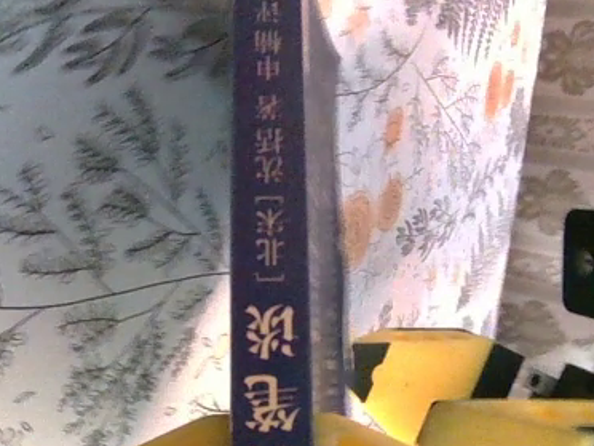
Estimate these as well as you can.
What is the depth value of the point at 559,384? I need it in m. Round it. 0.23 m
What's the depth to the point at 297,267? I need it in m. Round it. 0.06 m
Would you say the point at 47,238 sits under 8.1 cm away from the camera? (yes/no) no
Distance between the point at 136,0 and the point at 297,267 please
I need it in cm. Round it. 11 cm
